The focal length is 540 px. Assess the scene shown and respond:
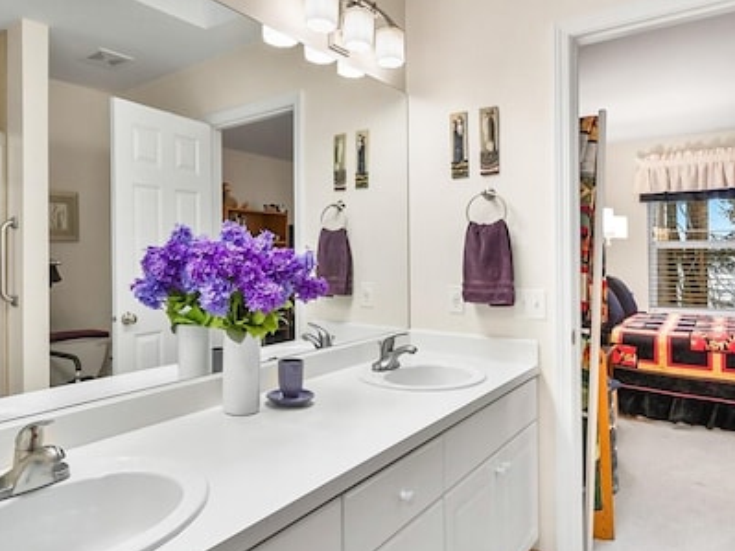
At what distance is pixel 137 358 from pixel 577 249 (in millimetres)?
1684

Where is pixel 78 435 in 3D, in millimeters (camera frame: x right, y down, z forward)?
(-665, 368, 1165)

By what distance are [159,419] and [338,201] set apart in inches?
48.3

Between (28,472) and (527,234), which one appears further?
(527,234)

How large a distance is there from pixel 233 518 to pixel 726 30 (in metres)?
3.91

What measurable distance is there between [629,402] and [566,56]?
3256 mm

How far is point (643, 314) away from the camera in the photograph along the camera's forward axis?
591 centimetres

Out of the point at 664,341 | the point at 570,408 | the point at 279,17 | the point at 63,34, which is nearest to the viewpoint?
the point at 63,34

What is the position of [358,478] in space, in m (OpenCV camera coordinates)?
(-0.03, 0.42, 1.14)

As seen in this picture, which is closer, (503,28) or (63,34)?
(63,34)

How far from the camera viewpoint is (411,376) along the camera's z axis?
218cm

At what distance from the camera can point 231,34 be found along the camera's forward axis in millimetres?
1658

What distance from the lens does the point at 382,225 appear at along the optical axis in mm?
2443

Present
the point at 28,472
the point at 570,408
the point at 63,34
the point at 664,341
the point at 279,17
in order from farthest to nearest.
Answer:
the point at 664,341 → the point at 570,408 → the point at 279,17 → the point at 63,34 → the point at 28,472

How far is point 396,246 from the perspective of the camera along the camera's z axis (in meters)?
2.51

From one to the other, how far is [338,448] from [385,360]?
94 cm

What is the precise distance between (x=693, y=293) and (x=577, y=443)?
4.81m

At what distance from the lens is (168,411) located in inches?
54.4

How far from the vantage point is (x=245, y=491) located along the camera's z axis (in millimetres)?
972

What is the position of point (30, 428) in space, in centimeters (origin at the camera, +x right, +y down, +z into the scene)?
(-64, 29, 95)

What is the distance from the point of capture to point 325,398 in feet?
5.48

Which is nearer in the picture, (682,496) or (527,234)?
(527,234)

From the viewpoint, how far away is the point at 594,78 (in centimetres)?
423
